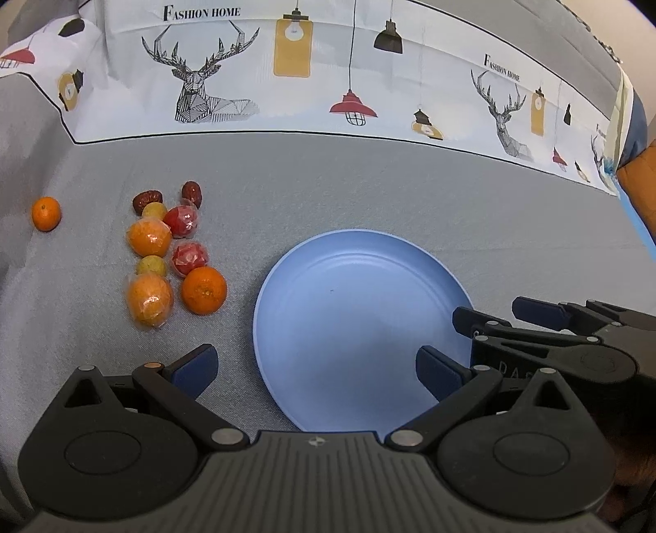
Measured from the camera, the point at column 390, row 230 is 0.33 m away.
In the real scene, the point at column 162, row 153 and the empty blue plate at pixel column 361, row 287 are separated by 0.29 m, point to point.
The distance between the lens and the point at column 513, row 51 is 0.45 m.
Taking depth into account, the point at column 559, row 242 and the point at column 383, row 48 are 0.45 m apart.
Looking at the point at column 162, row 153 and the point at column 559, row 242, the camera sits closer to the point at column 162, row 153.
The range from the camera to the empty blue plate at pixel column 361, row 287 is 0.27 m.
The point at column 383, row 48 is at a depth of 0.42 m.
